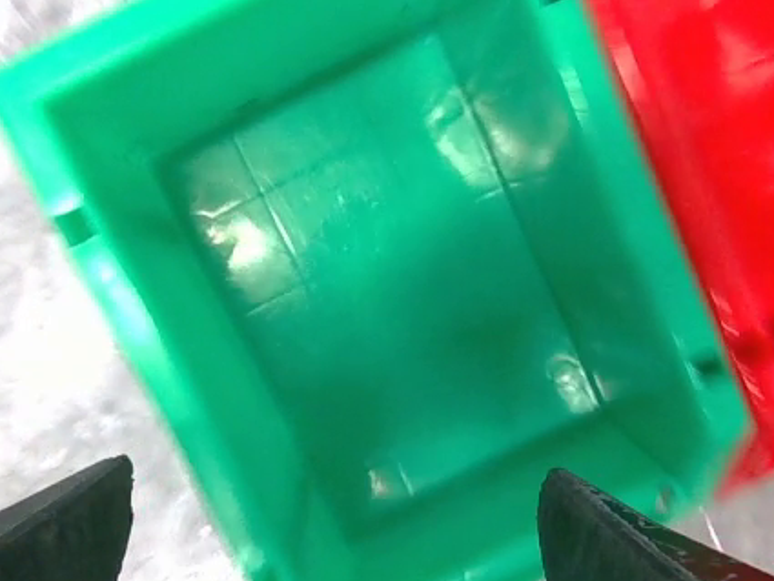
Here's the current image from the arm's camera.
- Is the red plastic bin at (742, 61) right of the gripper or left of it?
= right
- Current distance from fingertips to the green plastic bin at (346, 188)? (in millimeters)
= 112
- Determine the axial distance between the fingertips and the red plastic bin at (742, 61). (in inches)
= 5.6
